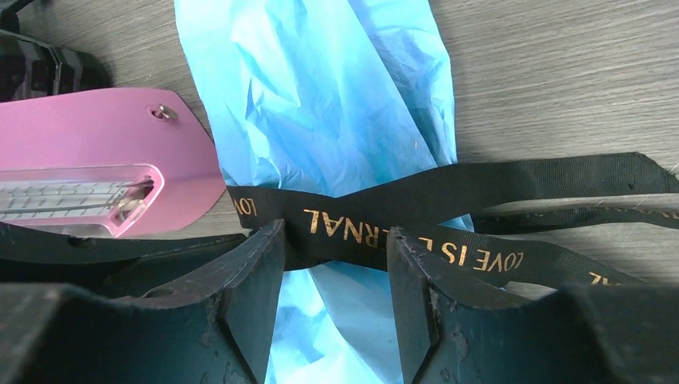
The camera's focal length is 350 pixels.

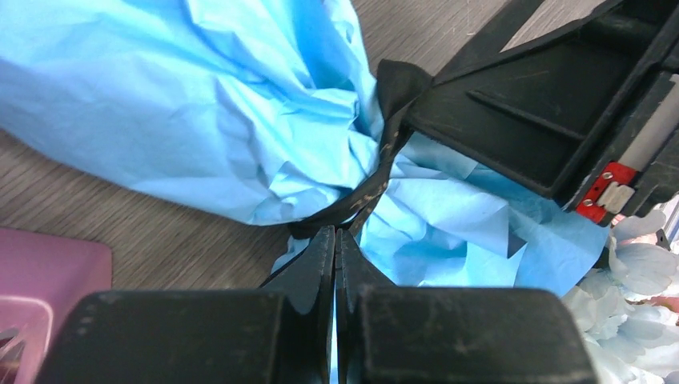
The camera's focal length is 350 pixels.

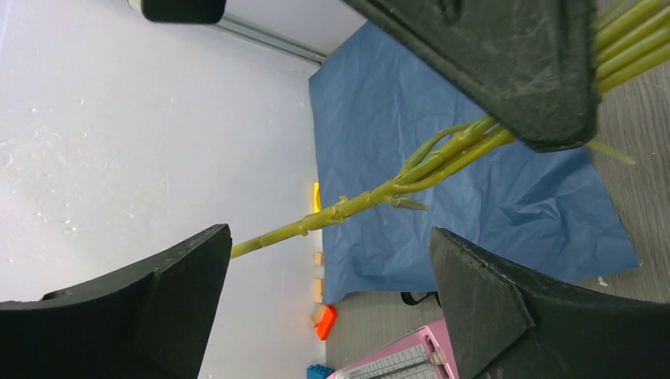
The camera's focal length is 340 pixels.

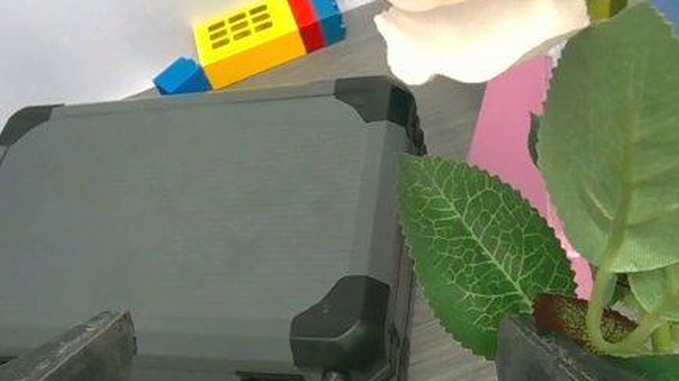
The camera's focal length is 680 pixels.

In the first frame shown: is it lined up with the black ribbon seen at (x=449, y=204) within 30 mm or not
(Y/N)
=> N
